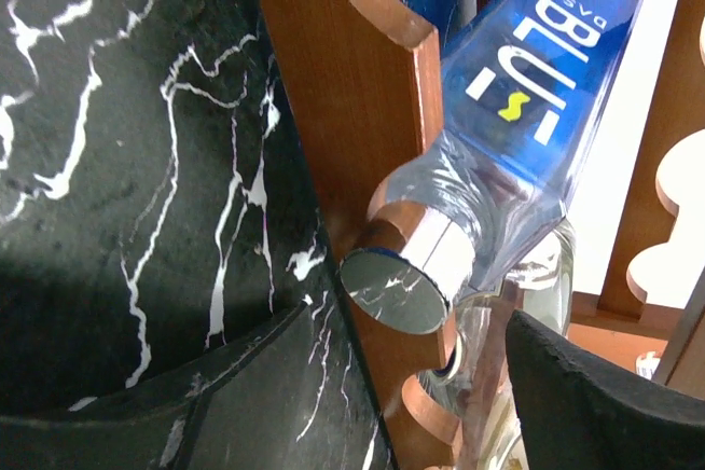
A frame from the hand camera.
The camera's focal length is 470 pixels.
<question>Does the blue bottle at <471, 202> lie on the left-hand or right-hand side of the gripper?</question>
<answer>The answer is right.</answer>
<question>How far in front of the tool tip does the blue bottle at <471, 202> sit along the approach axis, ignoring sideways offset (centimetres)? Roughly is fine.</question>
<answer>Around 2 cm to go.</answer>
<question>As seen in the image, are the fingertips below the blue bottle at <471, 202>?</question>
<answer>Yes.</answer>
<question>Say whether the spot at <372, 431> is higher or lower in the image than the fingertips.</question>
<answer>In the image, the spot at <372, 431> appears lower than the fingertips.</answer>
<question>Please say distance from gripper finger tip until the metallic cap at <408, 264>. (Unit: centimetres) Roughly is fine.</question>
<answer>Something like 3 cm.</answer>
